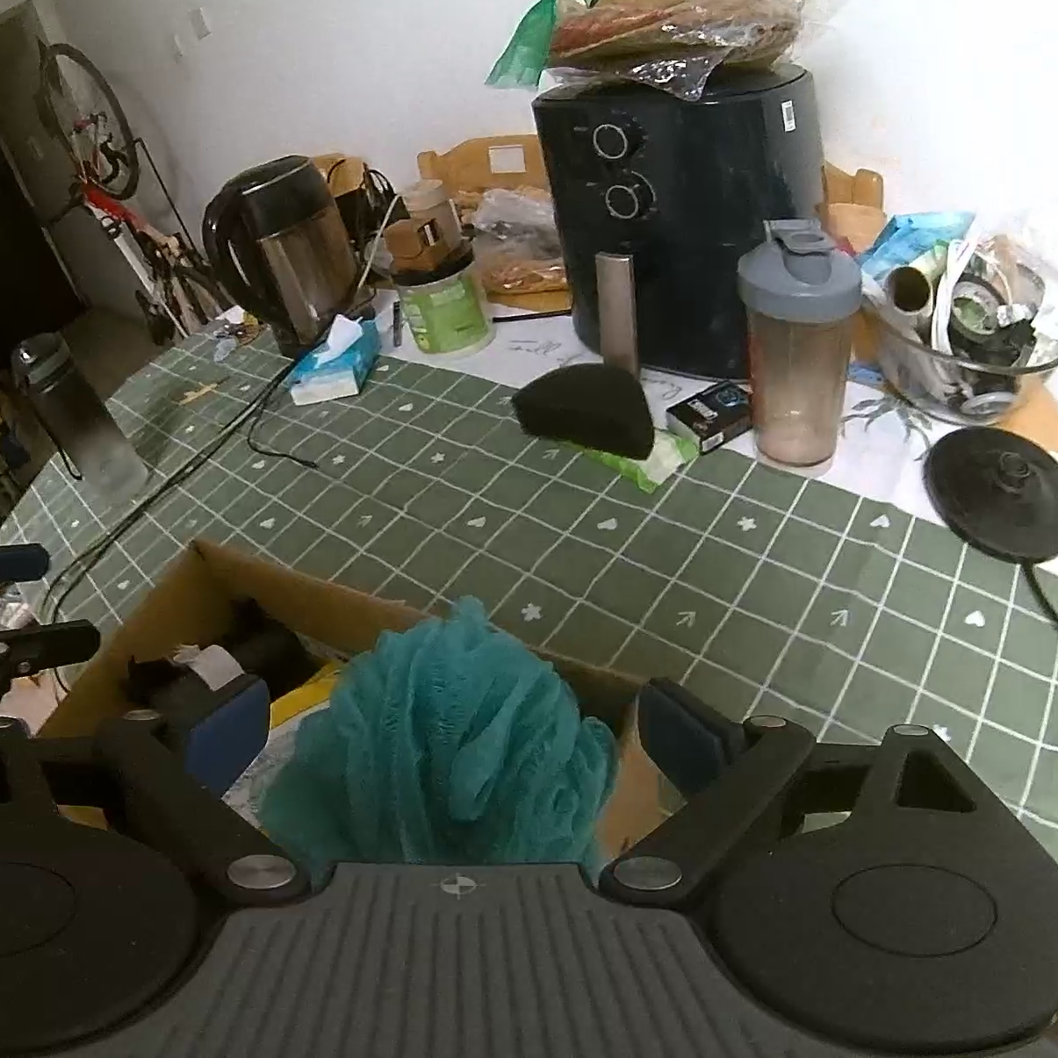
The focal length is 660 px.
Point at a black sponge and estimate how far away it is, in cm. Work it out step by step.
Location: (594, 406)
Edge pixels: (577, 444), (596, 363)
Span in the image = √((596 − 577)² + (444 − 363)²) = 83 px
Real span ≈ 6.9 cm
Distance from the camera = focal length × real span ÷ span in the image = 660 × 6.9 ÷ 83 = 54.9 cm
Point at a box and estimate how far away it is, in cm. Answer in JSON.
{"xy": [190, 604], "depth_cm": 33.6}
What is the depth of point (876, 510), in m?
0.416
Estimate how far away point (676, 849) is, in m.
0.063
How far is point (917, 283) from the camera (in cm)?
32.2
